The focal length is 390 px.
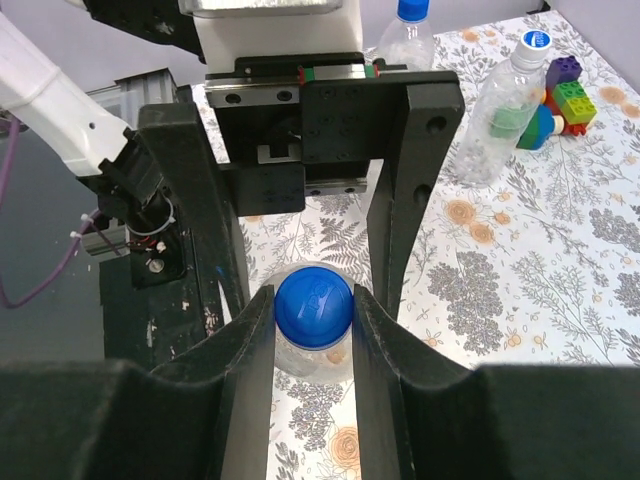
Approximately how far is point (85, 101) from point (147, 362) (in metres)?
0.29

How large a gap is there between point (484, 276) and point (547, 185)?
17.9 centimetres

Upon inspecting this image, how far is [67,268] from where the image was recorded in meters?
0.52

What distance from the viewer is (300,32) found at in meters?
0.14

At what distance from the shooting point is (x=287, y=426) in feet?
1.36

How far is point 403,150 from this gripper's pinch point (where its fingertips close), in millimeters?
66

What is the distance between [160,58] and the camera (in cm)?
68.1

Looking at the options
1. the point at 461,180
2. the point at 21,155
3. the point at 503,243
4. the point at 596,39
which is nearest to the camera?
the point at 503,243

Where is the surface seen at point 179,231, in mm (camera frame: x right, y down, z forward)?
(-192, -18, 534)

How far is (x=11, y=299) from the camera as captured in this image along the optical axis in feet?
1.65

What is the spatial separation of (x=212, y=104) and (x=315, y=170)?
72mm

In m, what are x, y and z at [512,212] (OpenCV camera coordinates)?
(0.260, -0.043, 0.529)

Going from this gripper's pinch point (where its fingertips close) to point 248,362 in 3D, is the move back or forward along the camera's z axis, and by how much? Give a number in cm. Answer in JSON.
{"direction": "back", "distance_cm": 6.9}

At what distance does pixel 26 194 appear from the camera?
0.58 m

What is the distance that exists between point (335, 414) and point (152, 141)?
1.189 feet

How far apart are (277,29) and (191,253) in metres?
0.43

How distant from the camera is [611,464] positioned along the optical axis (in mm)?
30

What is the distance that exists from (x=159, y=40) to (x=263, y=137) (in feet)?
0.31

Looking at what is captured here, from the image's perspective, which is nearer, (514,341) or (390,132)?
(390,132)

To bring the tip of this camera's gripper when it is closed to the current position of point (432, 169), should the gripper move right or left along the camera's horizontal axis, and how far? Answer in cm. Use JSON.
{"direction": "right", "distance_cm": 4.8}

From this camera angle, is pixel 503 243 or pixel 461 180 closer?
pixel 503 243

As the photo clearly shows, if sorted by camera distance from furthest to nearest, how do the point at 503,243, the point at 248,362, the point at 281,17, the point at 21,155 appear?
the point at 21,155, the point at 503,243, the point at 281,17, the point at 248,362

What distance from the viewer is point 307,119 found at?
15.8cm

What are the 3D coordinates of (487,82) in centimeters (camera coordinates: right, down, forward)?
(18.7, -18.1, 43.6)

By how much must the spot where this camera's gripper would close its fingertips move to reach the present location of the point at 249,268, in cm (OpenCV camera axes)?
(-9.0, 1.2, 36.0)

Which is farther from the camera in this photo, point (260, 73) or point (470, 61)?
point (470, 61)

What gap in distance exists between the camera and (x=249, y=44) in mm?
139
